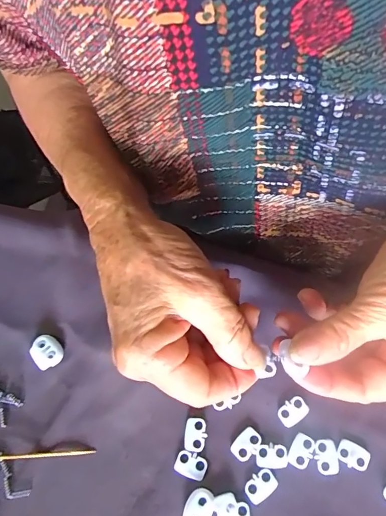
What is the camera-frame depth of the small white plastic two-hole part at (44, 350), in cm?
25.8
